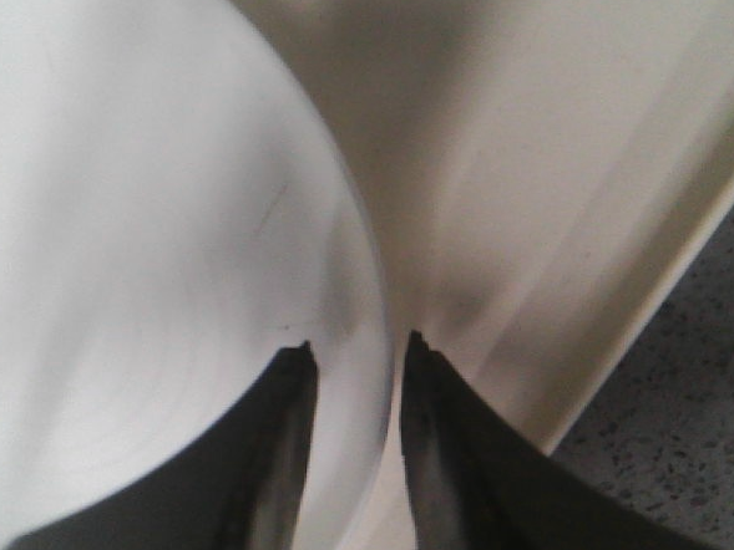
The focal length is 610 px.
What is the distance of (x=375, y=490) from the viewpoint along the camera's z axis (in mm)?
153

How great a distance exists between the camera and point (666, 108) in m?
0.12

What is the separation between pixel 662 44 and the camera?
0.371 feet

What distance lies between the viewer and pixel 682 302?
128 millimetres

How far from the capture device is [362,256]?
13.9 cm

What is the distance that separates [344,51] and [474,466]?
84 millimetres

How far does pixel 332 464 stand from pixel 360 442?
0.01 m

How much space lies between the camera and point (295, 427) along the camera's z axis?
108mm

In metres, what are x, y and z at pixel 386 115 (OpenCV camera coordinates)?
(0.004, -0.033, 0.126)

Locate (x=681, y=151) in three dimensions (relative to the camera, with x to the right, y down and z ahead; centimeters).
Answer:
(6.0, -2.4, 11.7)

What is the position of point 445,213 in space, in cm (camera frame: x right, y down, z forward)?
(1.7, -1.3, 12.9)

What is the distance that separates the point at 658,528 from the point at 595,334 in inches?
2.61

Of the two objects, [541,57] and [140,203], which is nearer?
[541,57]

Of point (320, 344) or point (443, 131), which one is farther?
point (320, 344)

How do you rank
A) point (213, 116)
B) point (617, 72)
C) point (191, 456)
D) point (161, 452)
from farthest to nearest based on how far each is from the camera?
point (161, 452), point (213, 116), point (617, 72), point (191, 456)

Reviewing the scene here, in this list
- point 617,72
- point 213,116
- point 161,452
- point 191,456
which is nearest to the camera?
point 191,456

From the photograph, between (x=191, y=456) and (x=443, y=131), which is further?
(x=443, y=131)

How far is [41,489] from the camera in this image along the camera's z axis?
0.17m

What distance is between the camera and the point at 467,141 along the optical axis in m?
0.12

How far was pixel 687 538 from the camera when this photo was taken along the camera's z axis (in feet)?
0.22

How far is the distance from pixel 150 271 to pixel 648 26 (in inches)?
4.76

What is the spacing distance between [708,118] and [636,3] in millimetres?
26

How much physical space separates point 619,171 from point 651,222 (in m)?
0.01
